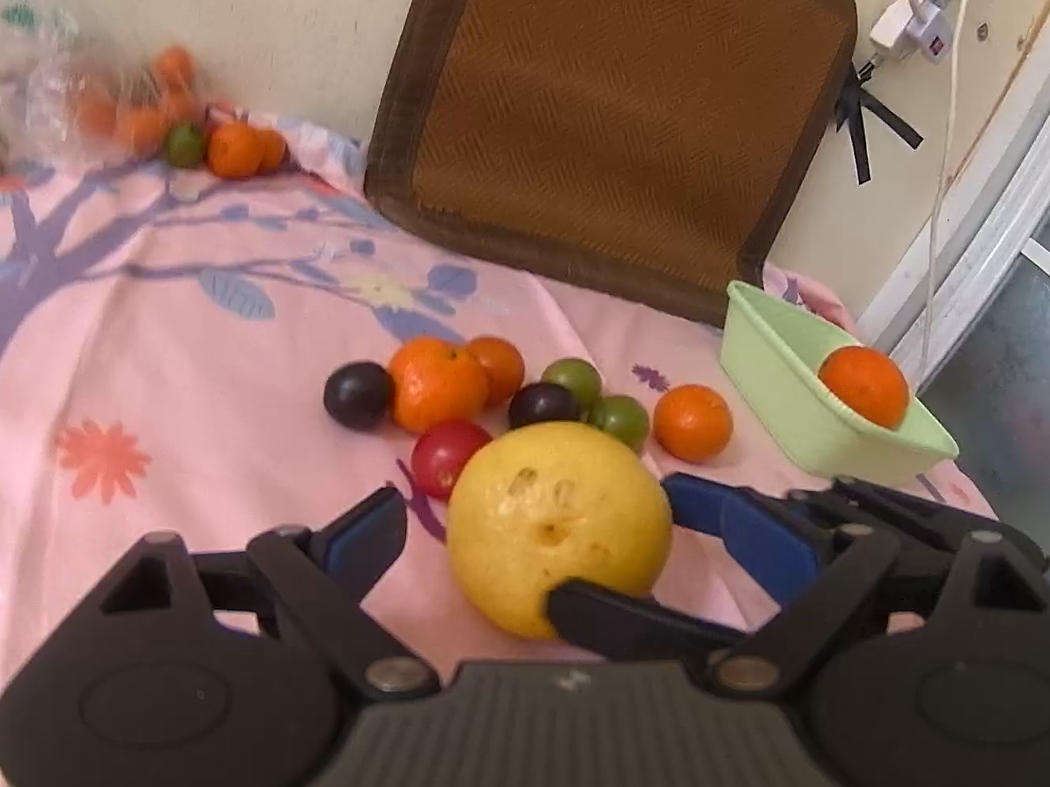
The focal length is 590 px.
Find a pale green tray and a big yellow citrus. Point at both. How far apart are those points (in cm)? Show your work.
Pale green tray: at (798, 384), depth: about 33.7 cm
Big yellow citrus: at (559, 527), depth: about 14.7 cm
Gap across the image: about 14.1 cm
Depth gap = 33.7 - 14.7 = 19.0 cm
Distance = sqrt(gap across the image^2 + depth gap^2) = sqrt(14.1^2 + 19.0^2) = 23.7 cm
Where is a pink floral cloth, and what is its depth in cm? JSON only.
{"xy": [161, 368], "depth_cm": 17.4}
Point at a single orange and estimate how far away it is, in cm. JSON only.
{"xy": [865, 387], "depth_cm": 39.4}
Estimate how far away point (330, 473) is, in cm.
18.3
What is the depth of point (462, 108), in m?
0.409
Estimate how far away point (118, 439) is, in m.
0.143
